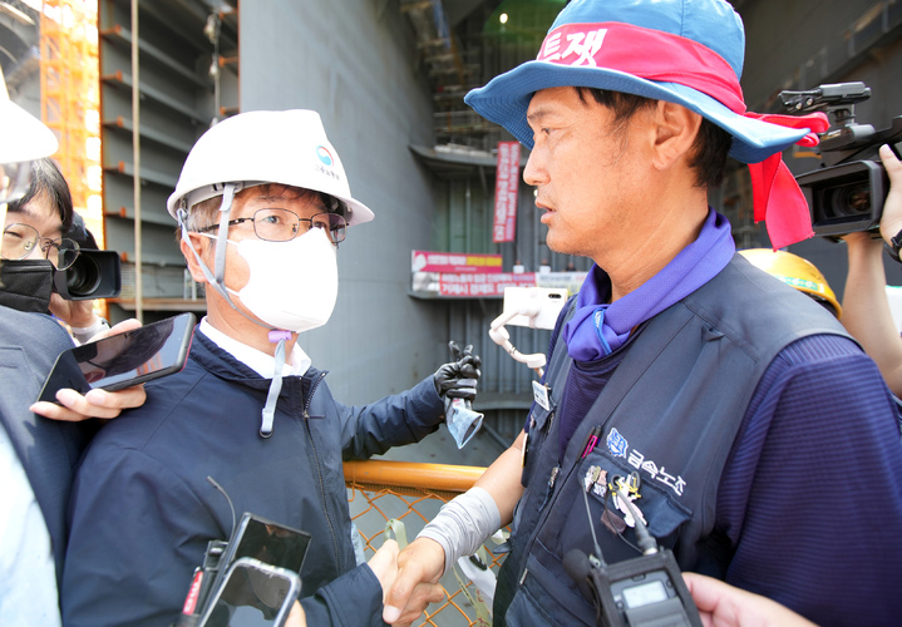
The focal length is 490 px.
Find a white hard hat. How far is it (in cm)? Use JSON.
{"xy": [265, 159], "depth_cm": 59.2}
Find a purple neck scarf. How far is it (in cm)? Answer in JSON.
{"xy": [649, 297], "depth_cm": 47.4}
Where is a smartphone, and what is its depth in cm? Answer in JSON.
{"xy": [123, 359], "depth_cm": 49.2}
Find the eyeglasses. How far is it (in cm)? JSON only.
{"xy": [289, 225], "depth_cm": 63.4}
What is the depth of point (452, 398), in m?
0.802
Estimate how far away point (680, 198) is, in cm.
49.6
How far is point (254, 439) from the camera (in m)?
0.545
